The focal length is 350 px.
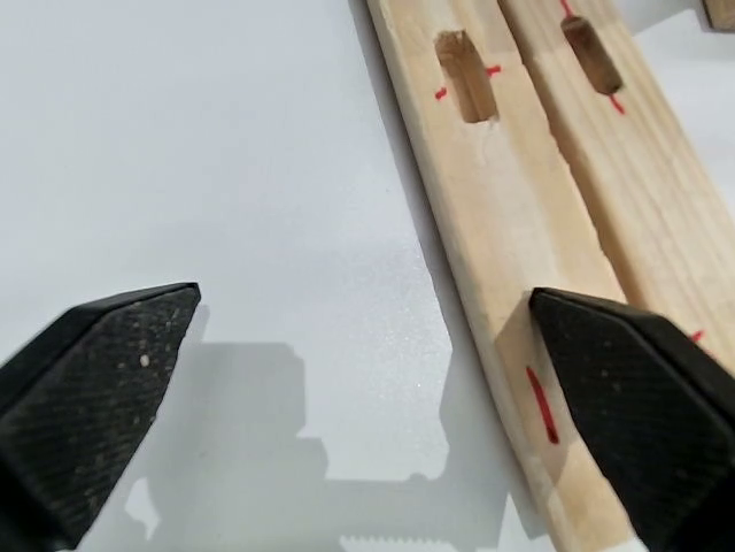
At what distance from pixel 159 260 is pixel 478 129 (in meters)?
0.11

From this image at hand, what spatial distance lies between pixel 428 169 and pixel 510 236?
0.03 meters

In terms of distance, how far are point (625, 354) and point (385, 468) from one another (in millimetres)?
71

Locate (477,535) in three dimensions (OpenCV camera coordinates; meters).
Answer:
(0.032, 0.071, 0.098)

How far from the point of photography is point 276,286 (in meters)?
0.11

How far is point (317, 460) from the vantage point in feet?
0.34

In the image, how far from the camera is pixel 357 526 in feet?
0.33

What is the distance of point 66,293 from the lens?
0.373 feet

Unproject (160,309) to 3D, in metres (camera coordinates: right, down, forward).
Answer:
(-0.047, 0.006, 0.079)

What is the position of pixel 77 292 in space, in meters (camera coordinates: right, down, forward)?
(-0.094, 0.003, 0.114)

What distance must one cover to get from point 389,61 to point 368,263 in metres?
0.07

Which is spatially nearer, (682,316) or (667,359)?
(667,359)

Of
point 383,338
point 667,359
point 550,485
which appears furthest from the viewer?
point 383,338

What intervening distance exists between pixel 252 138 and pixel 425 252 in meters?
0.07

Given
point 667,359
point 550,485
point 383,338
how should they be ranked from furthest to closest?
point 383,338 > point 550,485 > point 667,359

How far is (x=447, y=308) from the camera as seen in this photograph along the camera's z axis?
0.11 metres

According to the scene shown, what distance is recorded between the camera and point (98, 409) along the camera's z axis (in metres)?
0.06

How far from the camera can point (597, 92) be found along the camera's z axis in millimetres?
112

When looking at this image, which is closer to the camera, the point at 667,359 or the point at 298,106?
the point at 667,359

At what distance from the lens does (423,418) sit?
0.10 metres

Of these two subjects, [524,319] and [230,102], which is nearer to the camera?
[524,319]

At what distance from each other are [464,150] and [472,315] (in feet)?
0.16

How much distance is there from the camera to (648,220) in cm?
9.9
